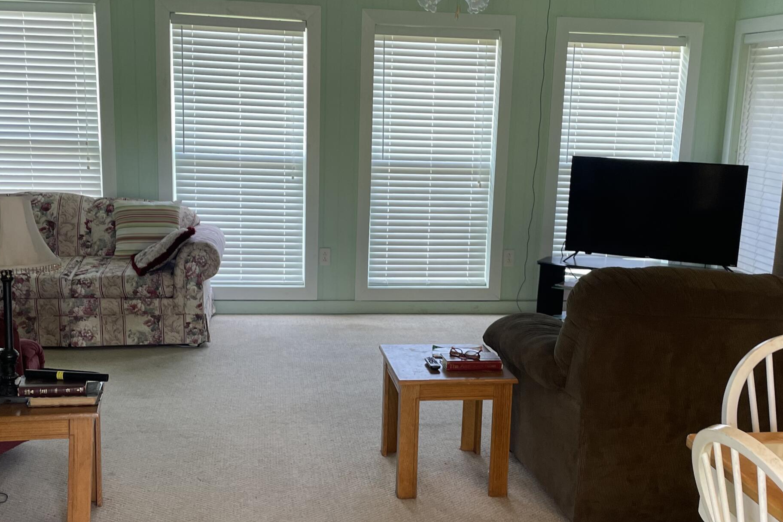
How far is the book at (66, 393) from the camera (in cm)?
315.5
